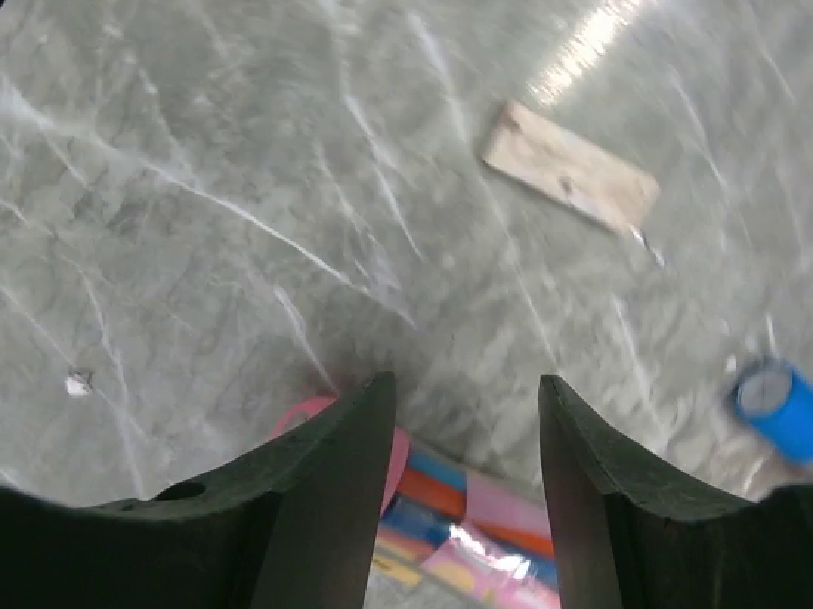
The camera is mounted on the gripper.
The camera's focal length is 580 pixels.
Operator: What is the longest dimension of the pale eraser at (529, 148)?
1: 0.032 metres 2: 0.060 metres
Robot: 2
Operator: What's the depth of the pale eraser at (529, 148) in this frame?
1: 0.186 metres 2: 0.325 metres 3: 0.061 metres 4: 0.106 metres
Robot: 1
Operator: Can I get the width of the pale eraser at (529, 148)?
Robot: 0.021 metres
